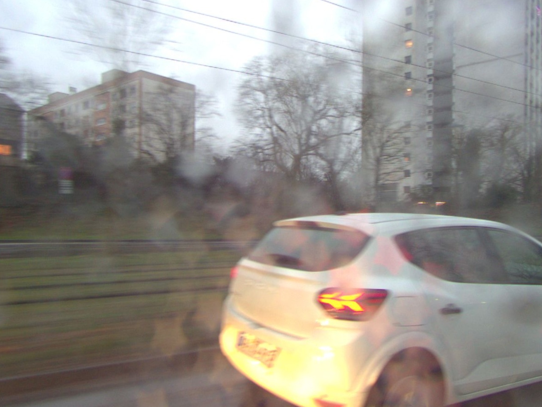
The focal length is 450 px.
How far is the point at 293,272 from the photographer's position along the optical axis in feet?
8.40

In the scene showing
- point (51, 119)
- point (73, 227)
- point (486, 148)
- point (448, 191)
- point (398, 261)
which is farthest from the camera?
point (448, 191)

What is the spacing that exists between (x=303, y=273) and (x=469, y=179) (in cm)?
4827

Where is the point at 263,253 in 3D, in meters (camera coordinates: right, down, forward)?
(-0.04, 0.27, 2.54)

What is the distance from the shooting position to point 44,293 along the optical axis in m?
7.35

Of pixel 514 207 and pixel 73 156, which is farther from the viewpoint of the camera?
pixel 514 207

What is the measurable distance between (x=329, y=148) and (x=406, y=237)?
32218 mm

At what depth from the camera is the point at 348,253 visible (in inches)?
107

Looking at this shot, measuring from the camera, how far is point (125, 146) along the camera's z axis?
2897cm

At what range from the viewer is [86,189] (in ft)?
88.6

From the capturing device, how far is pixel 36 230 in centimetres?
2269

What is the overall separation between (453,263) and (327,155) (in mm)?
31146

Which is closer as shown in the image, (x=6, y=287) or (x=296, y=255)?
(x=296, y=255)

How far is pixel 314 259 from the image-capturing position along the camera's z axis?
8.57 feet

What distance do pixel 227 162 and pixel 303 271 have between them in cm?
2950

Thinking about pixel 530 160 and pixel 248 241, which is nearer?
pixel 248 241

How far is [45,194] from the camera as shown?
25663mm

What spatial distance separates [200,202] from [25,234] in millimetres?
10997

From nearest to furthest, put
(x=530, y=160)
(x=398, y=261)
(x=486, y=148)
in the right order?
(x=398, y=261), (x=486, y=148), (x=530, y=160)

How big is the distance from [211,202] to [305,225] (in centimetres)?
2769

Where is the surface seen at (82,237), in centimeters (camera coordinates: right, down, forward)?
(-912, 156, 2167)

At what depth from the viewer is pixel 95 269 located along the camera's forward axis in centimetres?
1040

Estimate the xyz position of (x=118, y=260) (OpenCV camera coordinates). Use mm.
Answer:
(-4306, 1527, 12596)
